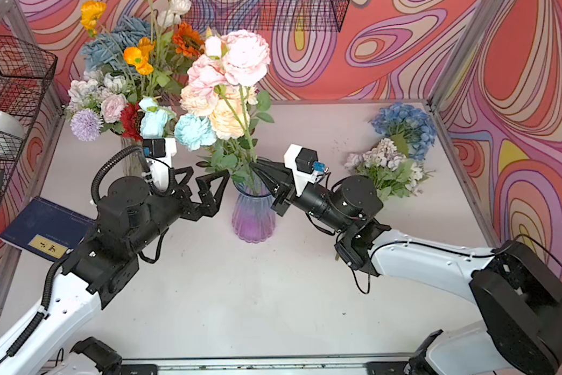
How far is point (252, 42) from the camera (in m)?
0.512
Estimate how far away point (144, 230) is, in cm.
59.8
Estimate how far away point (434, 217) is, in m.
0.992
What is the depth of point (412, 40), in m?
1.132
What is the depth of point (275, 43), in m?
1.135
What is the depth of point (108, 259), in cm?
55.2
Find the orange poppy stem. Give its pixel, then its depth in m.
(137, 56), 0.723 m
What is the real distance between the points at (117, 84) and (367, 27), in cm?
70.0
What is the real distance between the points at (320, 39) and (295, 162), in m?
0.608
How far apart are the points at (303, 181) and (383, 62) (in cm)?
67.1
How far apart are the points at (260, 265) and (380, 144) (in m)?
0.435
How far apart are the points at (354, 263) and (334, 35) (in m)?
0.691
